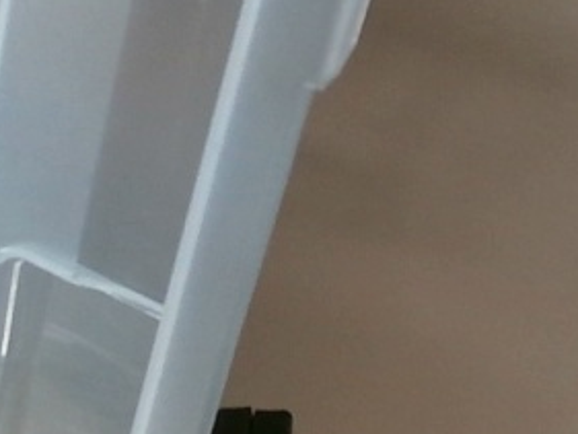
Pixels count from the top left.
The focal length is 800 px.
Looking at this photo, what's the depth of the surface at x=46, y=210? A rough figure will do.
27 cm
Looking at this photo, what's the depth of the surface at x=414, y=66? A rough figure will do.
29 cm
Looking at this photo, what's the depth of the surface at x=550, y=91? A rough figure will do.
28 cm
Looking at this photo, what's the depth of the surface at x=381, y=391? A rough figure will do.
34 cm
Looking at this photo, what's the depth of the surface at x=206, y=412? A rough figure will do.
17 cm
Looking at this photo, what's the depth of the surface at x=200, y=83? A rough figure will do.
26 cm
